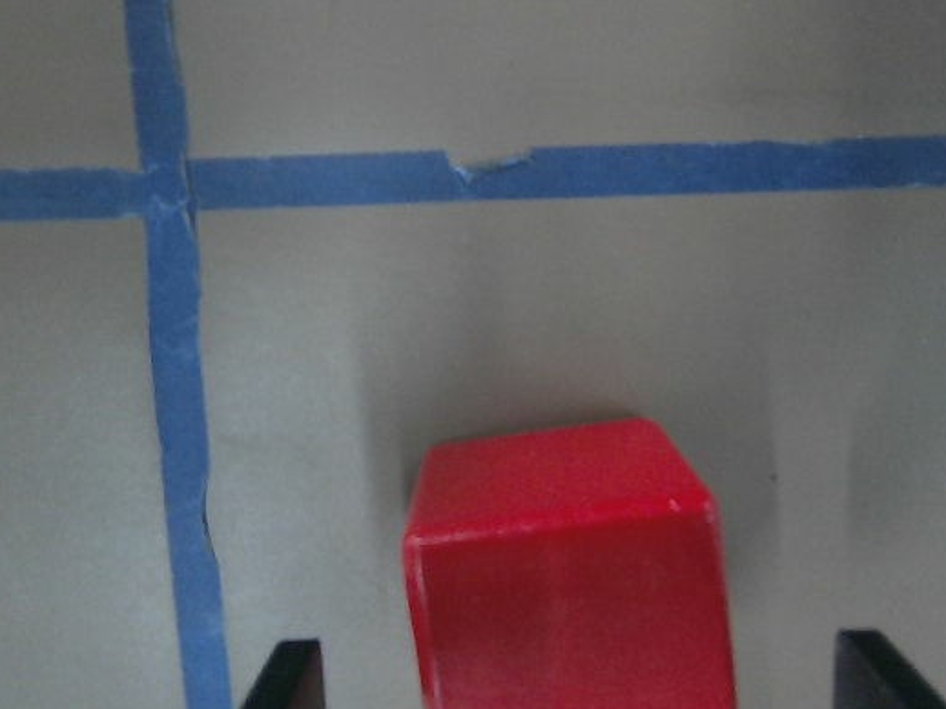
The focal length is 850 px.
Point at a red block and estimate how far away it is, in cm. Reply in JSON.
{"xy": [565, 580], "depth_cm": 12.6}
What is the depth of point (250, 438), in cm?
17.4
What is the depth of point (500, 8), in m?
0.16
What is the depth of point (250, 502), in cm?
17.6
